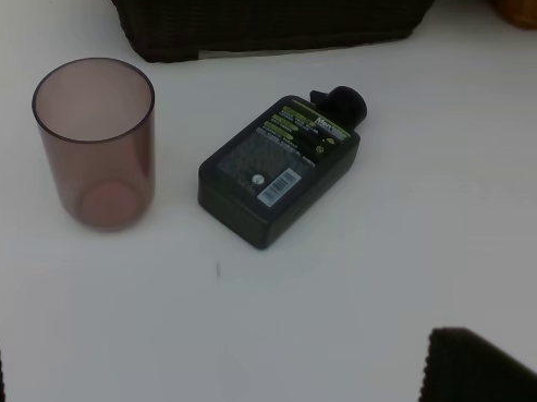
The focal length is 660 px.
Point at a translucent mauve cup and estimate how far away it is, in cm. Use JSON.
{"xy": [96, 150], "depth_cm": 36.2}
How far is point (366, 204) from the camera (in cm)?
46.2
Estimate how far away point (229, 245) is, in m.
0.435
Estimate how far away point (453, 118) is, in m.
0.519
